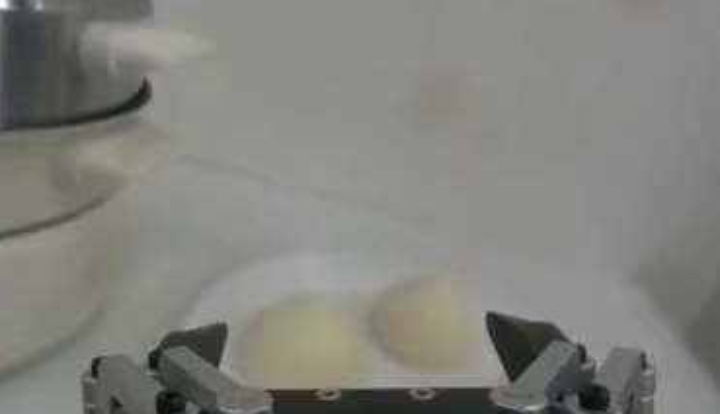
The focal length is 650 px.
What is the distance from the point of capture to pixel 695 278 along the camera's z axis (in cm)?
69.8

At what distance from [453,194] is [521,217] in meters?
0.08

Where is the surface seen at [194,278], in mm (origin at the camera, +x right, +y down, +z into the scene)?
(-118, 50, 453)

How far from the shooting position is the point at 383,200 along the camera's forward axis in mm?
715

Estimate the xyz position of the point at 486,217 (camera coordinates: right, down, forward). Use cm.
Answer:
(13.7, 1.1, 70.7)

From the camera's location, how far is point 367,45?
676mm

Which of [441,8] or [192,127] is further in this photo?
[192,127]

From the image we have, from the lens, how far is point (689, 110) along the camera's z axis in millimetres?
657

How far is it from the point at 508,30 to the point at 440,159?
0.492ft

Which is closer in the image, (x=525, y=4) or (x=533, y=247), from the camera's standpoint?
(x=525, y=4)

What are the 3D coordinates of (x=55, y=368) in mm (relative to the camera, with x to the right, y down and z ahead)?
(-169, 89, 352)

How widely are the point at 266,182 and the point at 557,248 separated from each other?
326 mm

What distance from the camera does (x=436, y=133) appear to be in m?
0.69

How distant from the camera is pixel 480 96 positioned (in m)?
0.68

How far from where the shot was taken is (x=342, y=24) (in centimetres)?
67.3

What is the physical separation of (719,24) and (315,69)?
1.327 ft

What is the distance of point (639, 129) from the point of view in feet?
2.19

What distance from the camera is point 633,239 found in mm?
695

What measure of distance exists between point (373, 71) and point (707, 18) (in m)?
0.33

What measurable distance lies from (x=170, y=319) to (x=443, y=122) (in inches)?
15.19
